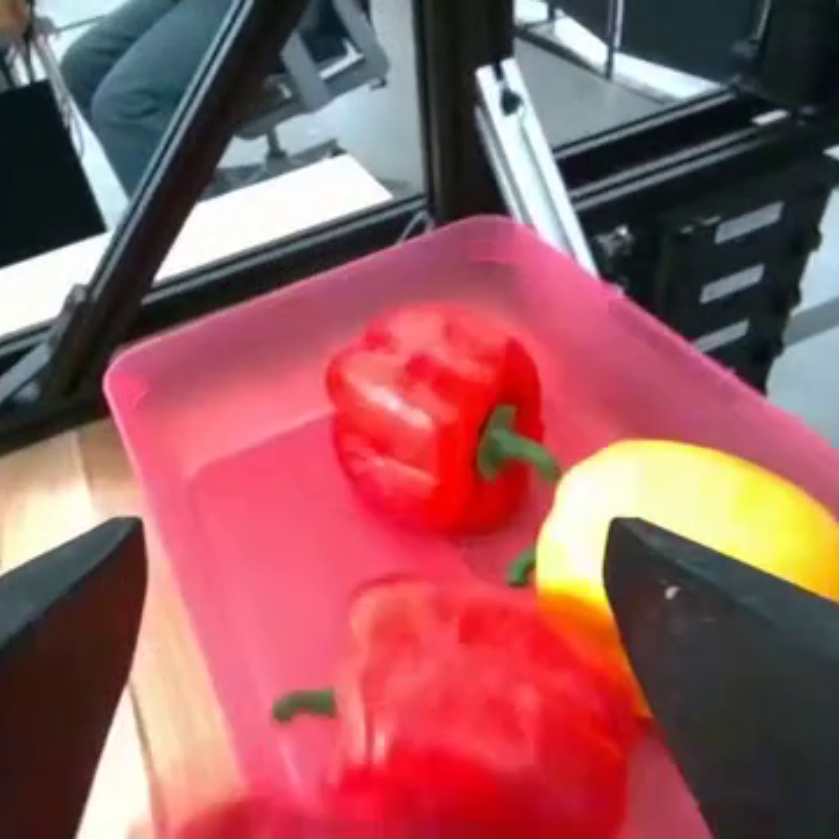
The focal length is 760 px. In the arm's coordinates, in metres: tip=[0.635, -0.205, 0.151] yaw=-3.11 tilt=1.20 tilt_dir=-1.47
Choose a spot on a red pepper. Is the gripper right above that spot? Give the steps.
Red pepper: pixel (462, 702)
Where the gripper would land: (436, 802)
Offset right in the image ≈ 0.010 m
Offset up in the image ≈ 0.021 m
Image right, in the arm's axes = (cos(yaw), sin(yaw)) = (cos(-3.11), sin(-3.11)) = (-1.000, -0.032)
Image up, in the arm's axes = (-sin(yaw), cos(yaw)) = (0.032, -1.000)
Move = offset right × image right + offset up × image up = 0.010 × (-1.000, -0.032) + 0.021 × (0.032, -1.000) = (-0.009, -0.021) m
Goal = tip + move = (0.635, -0.205) + (-0.009, -0.021) = (0.626, -0.226) m
Distance to move = √((-0.009)² + (-0.021)²) = 0.023 m
Lined up (within 0.02 m)? 0.023 ≥ 0.02, so no
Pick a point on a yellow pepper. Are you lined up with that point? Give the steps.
Yellow pepper: pixel (709, 497)
Where the gripper would land: (436, 802)
Offset right in the image ≈ 0.084 m
Offset up in the image ≈ 0.071 m
Image right, in the arm's axes = (cos(yaw), sin(yaw)) = (cos(-3.11), sin(-3.11)) = (-1.000, -0.032)
Image up, in the arm's axes = (-sin(yaw), cos(yaw)) = (0.032, -1.000)
Move = offset right × image right + offset up × image up = 0.084 × (-1.000, -0.032) + 0.071 × (0.032, -1.000) = (-0.082, -0.074) m
Goal = tip + move = (0.635, -0.205) + (-0.082, -0.074) = (0.553, -0.279) m
Distance to move = √((-0.082)² + (-0.074)²) = 0.110 m
Lined up (within 0.02 m)? 0.110 ≥ 0.02, so no
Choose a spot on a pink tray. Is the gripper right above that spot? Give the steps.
Pink tray: pixel (266, 499)
Where the gripper would land: (436, 802)
Offset right in the image ≈ -0.058 m
Offset up in the image ≈ 0.150 m
Image right, in the arm's axes = (cos(yaw), sin(yaw)) = (cos(-3.11), sin(-3.11)) = (-1.000, -0.032)
Image up, in the arm's axes = (-sin(yaw), cos(yaw)) = (0.032, -1.000)
Move = offset right × image right + offset up × image up = -0.058 × (-1.000, -0.032) + 0.150 × (0.032, -1.000) = (0.063, -0.148) m
Goal = tip + move = (0.635, -0.205) + (0.063, -0.148) = (0.698, -0.353) m
Distance to move = √(0.063² + (-0.148)²) = 0.161 m
Lined up (within 0.02 m)? 0.161 ≥ 0.02, so no
